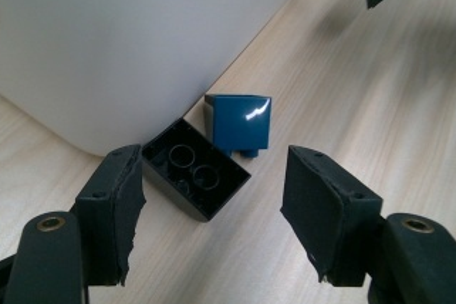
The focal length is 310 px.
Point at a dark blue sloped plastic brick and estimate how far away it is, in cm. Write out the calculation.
Pixel: (239, 122)
Edges: (237, 94), (237, 151)
Apparent size = 151 - 94 = 57 px
Real size ≈ 3.1 cm
Depth = focal length * real size / apparent size = 310 * 3.1 / 57 = 16.9 cm
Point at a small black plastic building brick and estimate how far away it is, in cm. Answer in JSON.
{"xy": [196, 171], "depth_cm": 15.0}
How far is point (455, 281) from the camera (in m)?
0.053
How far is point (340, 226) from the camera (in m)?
0.073
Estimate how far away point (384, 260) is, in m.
0.069
